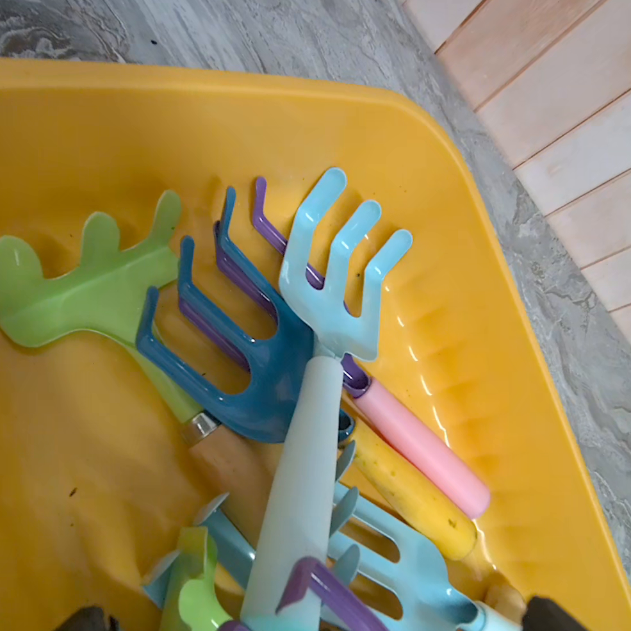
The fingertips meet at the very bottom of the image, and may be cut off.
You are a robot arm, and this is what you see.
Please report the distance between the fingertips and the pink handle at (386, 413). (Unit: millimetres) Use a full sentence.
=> The distance separating the pink handle from the fingertips is 136 millimeters.
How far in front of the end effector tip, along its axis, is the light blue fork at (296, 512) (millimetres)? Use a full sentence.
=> The forward distance from the fingertips along the approach axis to the light blue fork is 49 millimeters.
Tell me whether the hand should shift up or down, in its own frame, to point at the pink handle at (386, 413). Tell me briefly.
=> The gripper should go down.
